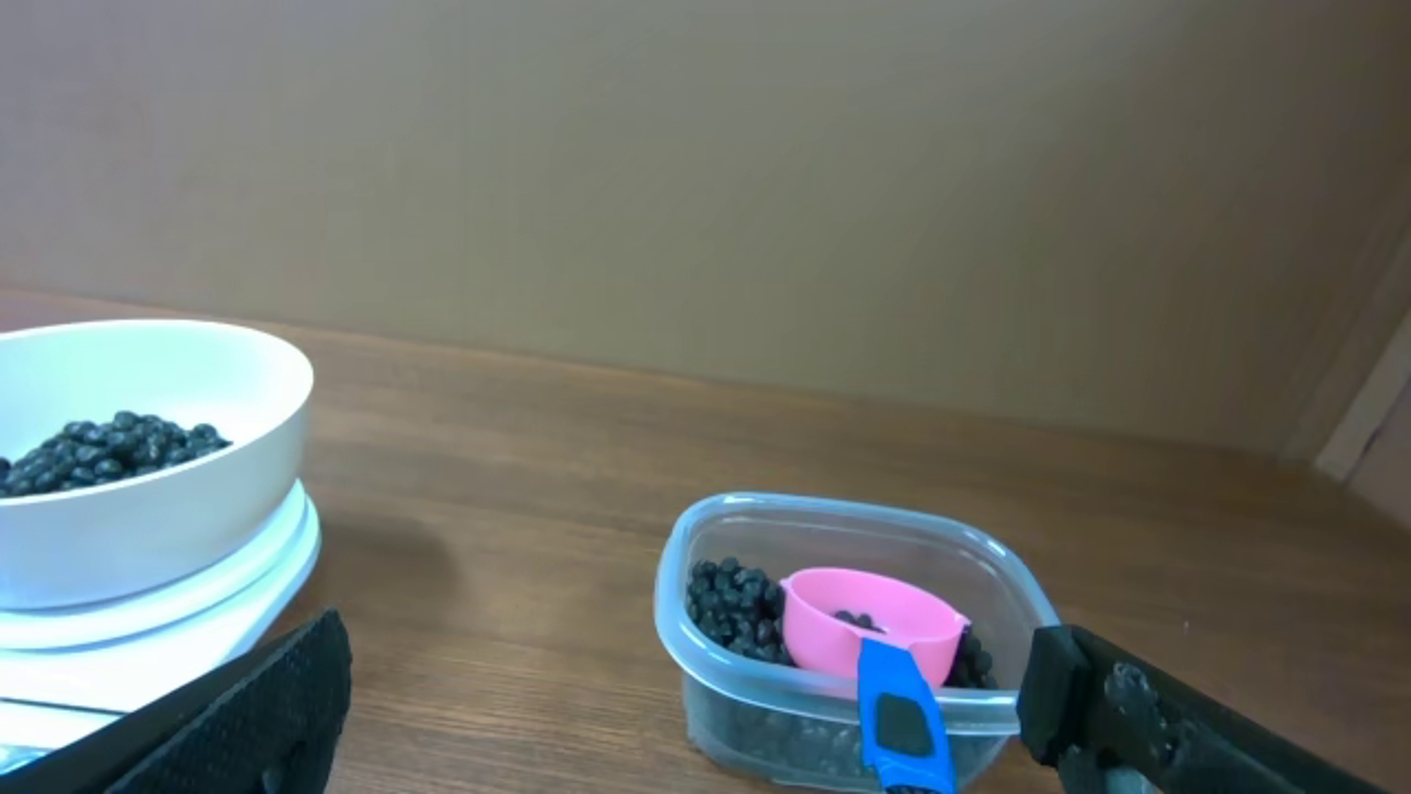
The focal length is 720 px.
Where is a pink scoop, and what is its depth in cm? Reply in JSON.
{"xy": [830, 585], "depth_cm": 32.6}
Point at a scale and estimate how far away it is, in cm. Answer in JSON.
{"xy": [95, 658], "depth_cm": 27.1}
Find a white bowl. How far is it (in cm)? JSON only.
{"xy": [100, 541], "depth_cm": 25.0}
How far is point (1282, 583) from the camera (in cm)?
46.0
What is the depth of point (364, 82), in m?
0.551
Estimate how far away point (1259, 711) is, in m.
0.356
